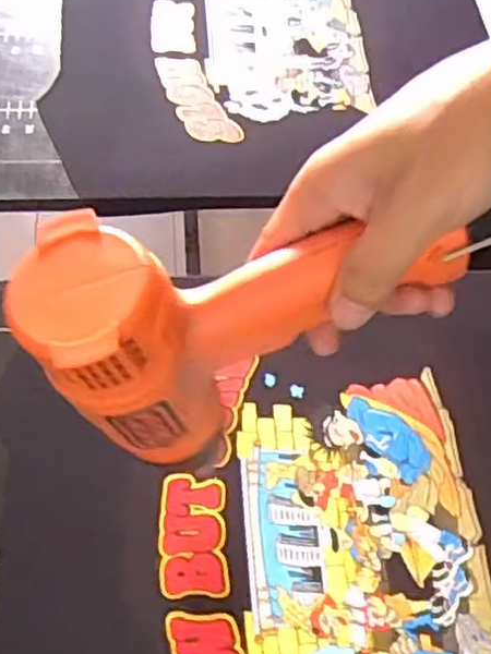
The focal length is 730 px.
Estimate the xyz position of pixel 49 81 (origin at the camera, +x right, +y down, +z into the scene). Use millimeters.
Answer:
(-181, -227, 649)

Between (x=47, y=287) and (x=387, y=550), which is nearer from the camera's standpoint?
(x=47, y=287)

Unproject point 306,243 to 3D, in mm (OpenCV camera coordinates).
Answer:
(25, -35, 304)

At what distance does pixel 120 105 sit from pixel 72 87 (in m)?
0.050

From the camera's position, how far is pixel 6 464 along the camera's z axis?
0.469 metres

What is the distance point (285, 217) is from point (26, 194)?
343 mm

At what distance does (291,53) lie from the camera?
691mm

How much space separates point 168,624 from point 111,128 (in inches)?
16.04

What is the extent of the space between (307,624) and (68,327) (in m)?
0.272

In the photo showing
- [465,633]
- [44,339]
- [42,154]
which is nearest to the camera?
[44,339]

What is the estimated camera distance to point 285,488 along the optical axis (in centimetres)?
48.2

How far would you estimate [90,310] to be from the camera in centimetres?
26.6

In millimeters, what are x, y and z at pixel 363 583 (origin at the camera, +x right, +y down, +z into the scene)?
(72, 157, 460)

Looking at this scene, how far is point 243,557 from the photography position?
1.509ft

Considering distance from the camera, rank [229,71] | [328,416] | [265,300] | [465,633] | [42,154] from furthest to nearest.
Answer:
[229,71] → [42,154] → [328,416] → [465,633] → [265,300]

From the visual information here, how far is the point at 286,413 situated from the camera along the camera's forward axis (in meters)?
0.506

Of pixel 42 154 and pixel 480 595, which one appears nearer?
pixel 480 595

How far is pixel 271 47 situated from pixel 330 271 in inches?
18.35

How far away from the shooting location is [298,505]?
47.8cm

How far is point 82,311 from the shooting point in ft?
0.875

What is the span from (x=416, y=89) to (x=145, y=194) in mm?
339

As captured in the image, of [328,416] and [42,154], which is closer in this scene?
[328,416]

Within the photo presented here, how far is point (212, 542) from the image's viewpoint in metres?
0.462
